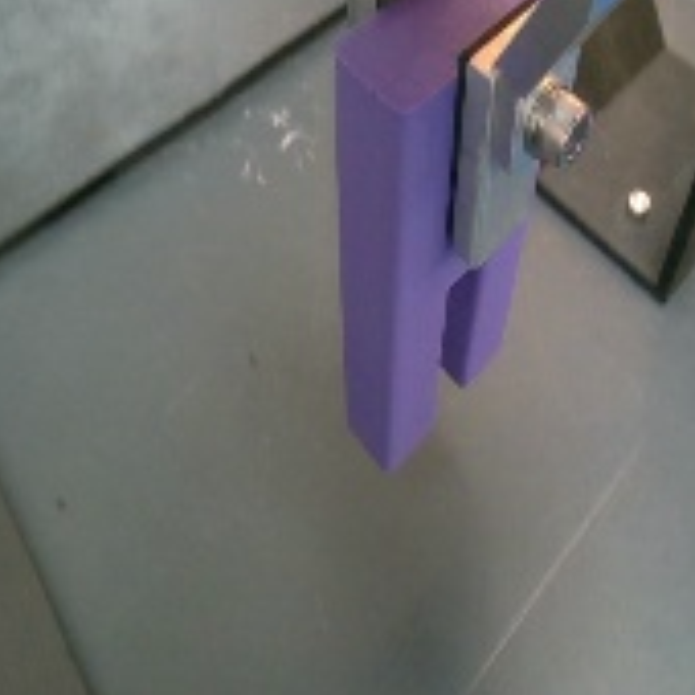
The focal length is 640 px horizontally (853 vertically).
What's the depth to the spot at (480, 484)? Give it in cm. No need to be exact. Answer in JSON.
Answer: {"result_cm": 25}
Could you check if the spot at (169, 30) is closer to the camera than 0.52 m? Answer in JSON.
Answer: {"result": true}
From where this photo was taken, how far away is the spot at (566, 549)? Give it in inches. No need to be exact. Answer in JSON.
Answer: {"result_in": 9}
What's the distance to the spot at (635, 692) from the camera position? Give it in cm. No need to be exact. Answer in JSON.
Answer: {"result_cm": 21}
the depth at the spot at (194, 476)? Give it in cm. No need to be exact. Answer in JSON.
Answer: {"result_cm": 26}
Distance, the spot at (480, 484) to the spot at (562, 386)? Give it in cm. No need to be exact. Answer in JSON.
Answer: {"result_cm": 5}
